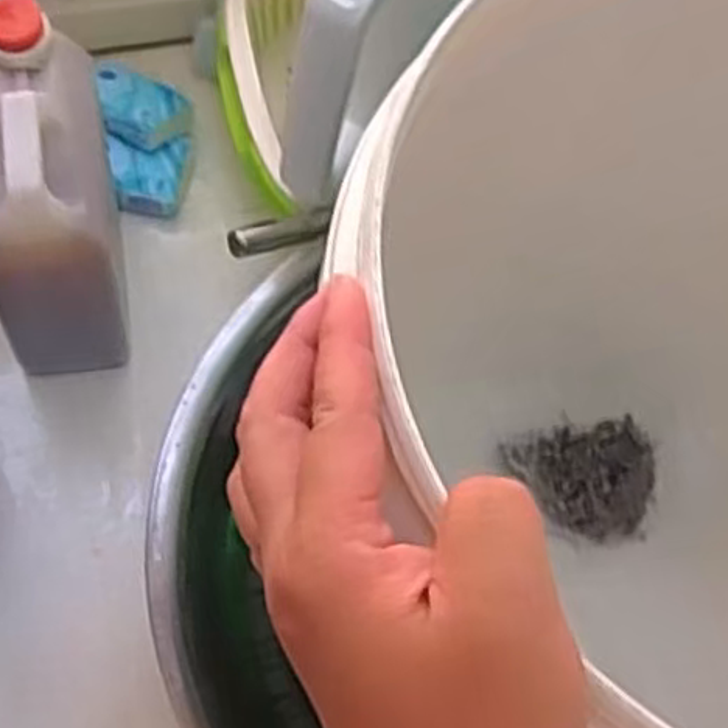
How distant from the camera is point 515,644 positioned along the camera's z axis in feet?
0.79

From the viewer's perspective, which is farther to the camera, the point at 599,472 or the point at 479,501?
the point at 599,472

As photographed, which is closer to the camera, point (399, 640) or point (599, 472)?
point (399, 640)

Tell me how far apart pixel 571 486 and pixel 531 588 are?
392 millimetres

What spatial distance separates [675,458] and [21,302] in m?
0.39

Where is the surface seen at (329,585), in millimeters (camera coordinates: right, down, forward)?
(-8, 52, 246)

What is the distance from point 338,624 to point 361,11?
1.062 ft

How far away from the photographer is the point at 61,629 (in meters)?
0.59

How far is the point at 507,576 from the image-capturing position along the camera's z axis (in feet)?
0.79

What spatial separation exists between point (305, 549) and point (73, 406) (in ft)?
1.48

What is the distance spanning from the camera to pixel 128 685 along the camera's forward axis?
1.941 feet

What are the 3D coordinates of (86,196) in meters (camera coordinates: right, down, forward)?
(-0.142, -0.086, 0.542)

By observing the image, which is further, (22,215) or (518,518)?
(22,215)

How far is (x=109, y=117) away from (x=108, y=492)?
0.25 metres

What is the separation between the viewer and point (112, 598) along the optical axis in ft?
2.00

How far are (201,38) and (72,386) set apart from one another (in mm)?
262

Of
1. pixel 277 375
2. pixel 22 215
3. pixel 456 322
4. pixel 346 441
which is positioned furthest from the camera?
pixel 456 322

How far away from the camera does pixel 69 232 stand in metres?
0.53

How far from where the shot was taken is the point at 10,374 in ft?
2.26

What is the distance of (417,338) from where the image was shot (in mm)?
658

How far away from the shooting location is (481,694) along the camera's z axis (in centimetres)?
23.8

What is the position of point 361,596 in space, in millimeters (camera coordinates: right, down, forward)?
(-1, 54, 244)

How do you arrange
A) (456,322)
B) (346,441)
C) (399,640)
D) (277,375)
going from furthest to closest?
(456,322) > (277,375) > (346,441) > (399,640)
